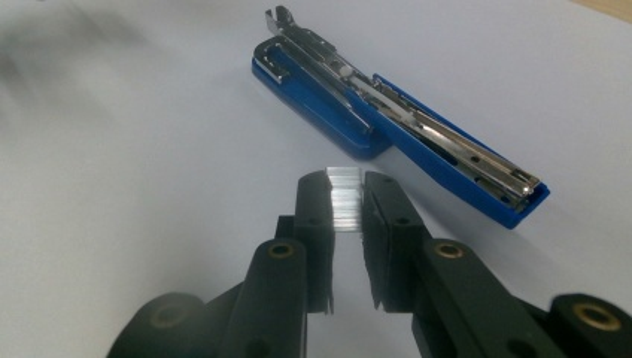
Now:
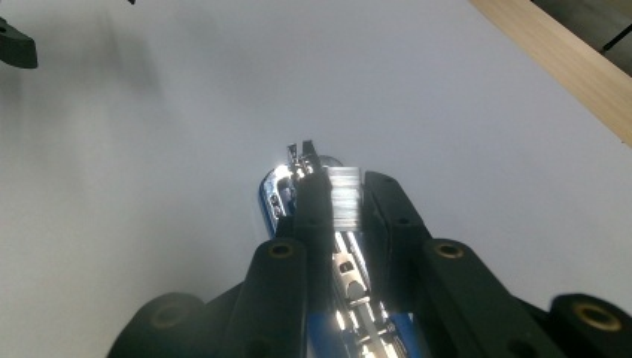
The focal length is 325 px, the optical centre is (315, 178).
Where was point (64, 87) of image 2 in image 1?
[60, 57]
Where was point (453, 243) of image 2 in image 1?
on the gripper
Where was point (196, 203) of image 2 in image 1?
[207, 92]
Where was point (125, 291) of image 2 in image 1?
[175, 154]
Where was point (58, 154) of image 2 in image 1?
[77, 96]
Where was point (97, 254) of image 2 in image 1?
[141, 141]
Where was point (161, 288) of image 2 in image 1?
[203, 144]
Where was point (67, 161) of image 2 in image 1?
[88, 98]
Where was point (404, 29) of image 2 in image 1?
out of view
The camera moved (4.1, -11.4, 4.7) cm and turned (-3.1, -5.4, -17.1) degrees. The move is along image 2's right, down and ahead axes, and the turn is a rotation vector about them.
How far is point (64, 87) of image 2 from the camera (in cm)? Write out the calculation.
Same point in image 1: (60, 57)
Lens distortion: small
Corrected for the turn = (60, 57) rotated by (3.1, 5.4, 17.1) degrees = (146, -19)
Disparity in y = -19 − 87 = -106 px
Pixels from centre = -19 − 178 = -197 px
Depth = (focal length × move down − pixels from centre × move ahead) / disparity = (325 × (-11.4) − (-197) × 4.7) / (-106) = (-3705 − (-925.9)) / (-106) = -2779.1 / (-106) = 26.2 cm
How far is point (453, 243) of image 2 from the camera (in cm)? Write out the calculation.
Same point in image 1: it moves with the camera, so can't triangulate
Depth ≈ 7.1 cm
